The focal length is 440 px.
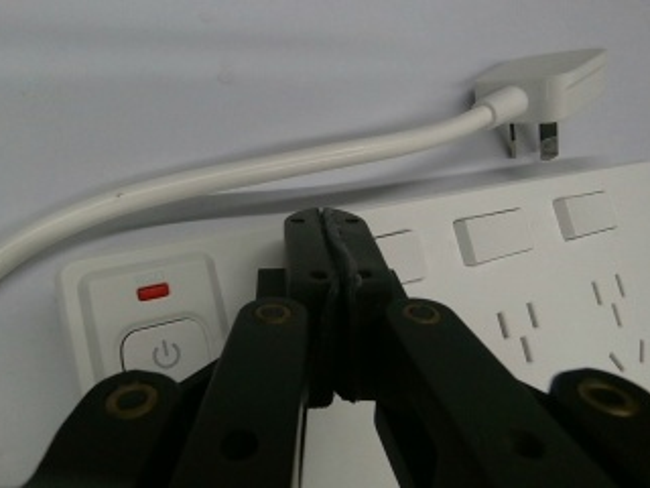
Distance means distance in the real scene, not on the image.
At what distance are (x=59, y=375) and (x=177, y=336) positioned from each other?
0.126 feet

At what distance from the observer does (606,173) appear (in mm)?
169

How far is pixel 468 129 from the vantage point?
14.8 cm

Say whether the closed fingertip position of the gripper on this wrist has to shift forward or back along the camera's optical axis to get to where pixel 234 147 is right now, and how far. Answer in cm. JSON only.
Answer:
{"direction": "forward", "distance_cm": 2.3}

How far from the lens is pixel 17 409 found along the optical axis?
100 millimetres

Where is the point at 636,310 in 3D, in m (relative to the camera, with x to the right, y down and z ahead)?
(0.108, 0.023, 0.162)

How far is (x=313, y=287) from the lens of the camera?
0.256ft

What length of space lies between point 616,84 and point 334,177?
0.544ft

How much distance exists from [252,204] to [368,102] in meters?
0.06

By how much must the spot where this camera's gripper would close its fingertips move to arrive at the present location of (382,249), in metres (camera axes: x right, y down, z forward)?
(0.015, -0.006, 0.009)

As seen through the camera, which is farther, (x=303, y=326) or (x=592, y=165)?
(x=592, y=165)

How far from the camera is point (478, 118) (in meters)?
0.15

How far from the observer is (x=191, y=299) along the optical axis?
98 mm

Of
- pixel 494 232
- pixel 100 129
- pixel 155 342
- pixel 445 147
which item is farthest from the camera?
pixel 445 147

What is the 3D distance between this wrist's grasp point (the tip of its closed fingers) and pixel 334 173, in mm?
48

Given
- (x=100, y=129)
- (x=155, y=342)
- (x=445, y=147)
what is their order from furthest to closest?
(x=445, y=147) > (x=100, y=129) > (x=155, y=342)

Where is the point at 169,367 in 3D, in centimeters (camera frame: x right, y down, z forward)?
(-3.3, 2.6, 9.2)

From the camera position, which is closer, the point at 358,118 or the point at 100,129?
the point at 100,129

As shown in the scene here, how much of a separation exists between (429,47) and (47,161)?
14.4cm

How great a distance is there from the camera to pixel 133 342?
90 mm

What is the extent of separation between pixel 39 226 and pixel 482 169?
0.15 metres

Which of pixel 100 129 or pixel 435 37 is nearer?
pixel 100 129

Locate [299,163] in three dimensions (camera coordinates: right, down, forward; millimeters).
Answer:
(-7, -23, 124)

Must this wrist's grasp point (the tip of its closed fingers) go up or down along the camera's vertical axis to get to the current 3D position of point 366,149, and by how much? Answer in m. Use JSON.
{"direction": "up", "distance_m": 0.035}

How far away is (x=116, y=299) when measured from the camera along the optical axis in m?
0.09

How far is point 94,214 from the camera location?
10.8 cm
